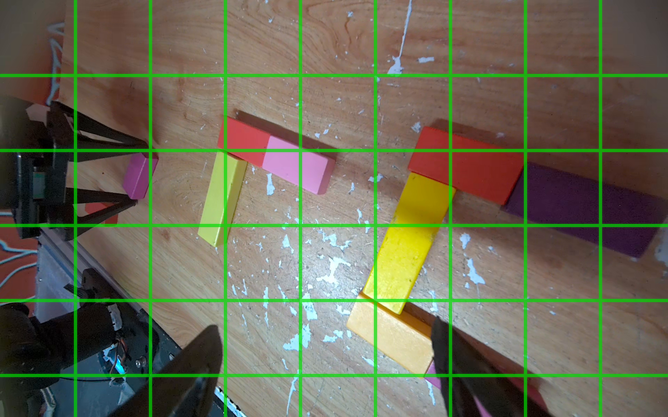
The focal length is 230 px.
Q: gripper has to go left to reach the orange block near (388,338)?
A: No.
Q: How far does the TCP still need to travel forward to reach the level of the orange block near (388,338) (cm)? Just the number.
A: 4.8
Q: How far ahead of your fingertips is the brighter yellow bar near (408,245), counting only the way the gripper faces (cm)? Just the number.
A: 6.9
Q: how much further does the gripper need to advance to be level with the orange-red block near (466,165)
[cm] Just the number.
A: 7.6
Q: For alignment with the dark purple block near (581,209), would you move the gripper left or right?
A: right
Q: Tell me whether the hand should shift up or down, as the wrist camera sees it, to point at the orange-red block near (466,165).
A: up
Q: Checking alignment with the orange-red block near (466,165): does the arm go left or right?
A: right
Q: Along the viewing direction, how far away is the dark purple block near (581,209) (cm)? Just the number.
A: 12.3
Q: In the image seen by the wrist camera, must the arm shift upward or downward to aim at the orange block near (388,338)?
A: down
